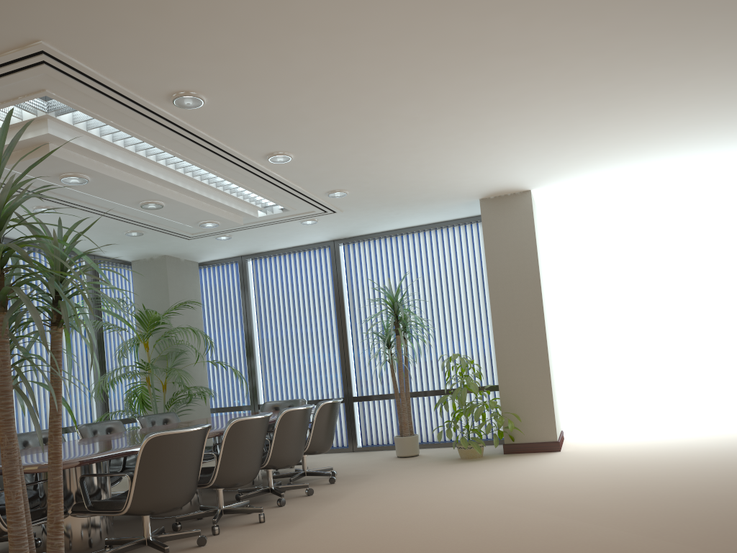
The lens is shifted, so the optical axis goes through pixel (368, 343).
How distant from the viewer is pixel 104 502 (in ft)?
13.7

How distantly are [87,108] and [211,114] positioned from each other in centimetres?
82

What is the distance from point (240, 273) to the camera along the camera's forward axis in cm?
962

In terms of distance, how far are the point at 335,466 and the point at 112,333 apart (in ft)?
12.6

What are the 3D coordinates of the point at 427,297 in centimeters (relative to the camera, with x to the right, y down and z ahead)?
(81, -64, 878)

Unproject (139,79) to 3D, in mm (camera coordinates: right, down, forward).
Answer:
(-1414, -1636, 3928)

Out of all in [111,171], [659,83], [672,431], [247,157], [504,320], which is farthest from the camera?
[672,431]

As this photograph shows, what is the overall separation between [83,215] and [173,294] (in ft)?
8.18

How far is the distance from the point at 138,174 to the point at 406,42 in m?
2.69

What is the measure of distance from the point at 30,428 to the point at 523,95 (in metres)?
6.55

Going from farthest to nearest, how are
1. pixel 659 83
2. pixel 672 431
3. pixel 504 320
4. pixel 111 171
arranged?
1. pixel 672 431
2. pixel 504 320
3. pixel 111 171
4. pixel 659 83

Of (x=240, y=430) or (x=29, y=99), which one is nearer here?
(x=29, y=99)

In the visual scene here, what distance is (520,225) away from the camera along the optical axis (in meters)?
7.43

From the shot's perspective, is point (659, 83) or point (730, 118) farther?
point (730, 118)

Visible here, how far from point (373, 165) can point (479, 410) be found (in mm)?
2956

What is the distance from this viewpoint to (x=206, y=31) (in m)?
3.47

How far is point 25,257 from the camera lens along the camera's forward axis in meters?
1.80

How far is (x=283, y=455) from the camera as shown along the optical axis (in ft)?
18.5

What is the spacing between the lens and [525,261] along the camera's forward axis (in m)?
7.41

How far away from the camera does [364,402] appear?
9079 mm

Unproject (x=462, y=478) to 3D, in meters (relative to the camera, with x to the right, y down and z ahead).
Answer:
(0.91, 1.30, 6.14)

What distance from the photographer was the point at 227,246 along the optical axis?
29.1ft

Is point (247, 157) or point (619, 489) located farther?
point (247, 157)
